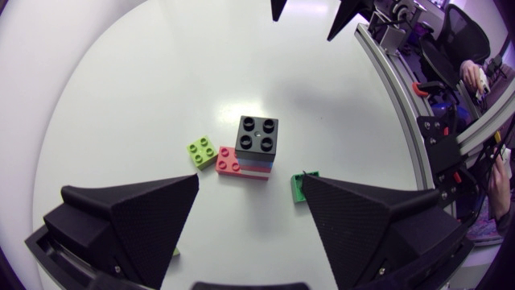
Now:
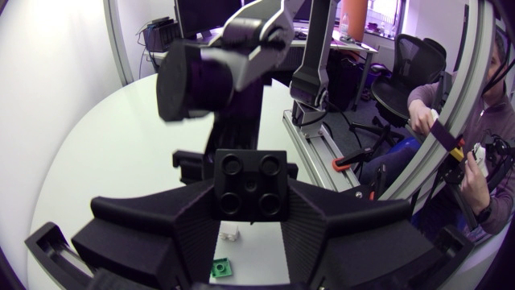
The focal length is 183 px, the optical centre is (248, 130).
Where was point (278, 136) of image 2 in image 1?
[349, 49]
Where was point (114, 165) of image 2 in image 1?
[149, 62]
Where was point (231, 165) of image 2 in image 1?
moved
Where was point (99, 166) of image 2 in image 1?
[128, 67]
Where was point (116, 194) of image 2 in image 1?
[150, 93]
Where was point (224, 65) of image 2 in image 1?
out of view
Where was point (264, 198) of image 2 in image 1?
moved
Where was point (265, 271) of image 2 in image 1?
hidden
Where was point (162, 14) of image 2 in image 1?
out of view
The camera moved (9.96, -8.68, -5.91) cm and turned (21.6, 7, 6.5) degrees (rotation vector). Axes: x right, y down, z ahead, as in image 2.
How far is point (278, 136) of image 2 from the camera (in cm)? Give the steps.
In image 1: (349, 49)
Lens distortion: too large to triangulate
Depth by eye ≈ 47.4 cm
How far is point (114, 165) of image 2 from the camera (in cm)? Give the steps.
In image 1: (149, 62)
Lens distortion: too large to triangulate
Depth by eye ≈ 39.2 cm
